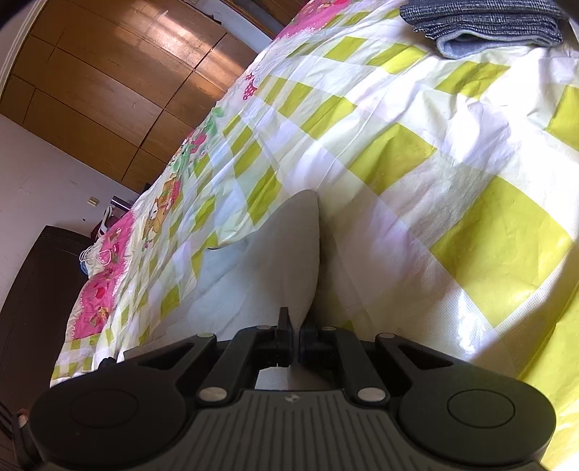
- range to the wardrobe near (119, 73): 149.1 cm.
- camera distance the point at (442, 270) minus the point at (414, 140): -5.1 cm.
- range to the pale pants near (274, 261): 18.3 cm.
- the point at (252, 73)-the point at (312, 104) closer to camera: The point at (312, 104).
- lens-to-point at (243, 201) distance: 32.1 cm.
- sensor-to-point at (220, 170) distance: 44.6 cm.
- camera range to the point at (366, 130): 20.7 cm.
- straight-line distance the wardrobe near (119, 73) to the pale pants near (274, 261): 238.1 cm.
